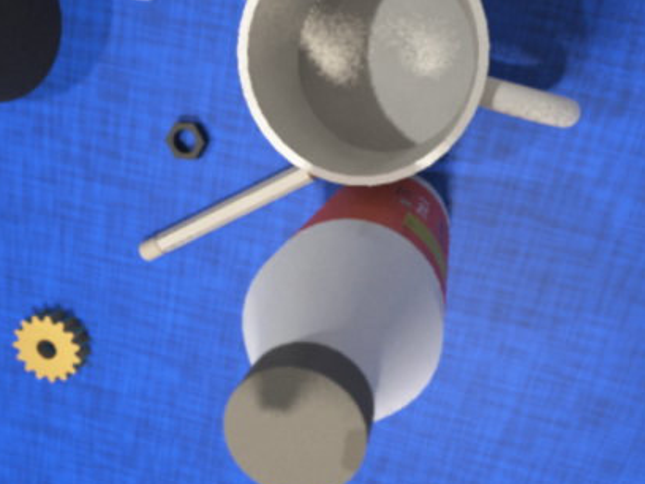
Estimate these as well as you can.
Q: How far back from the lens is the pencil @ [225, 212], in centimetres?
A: 30.9 centimetres
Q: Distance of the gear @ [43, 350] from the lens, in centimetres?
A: 34.9 centimetres
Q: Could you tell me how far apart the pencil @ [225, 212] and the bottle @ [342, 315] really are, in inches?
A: 6.5 inches
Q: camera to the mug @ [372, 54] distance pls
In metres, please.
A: 0.283 metres
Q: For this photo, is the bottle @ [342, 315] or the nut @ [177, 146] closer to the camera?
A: The bottle
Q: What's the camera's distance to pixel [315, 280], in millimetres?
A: 163 millimetres
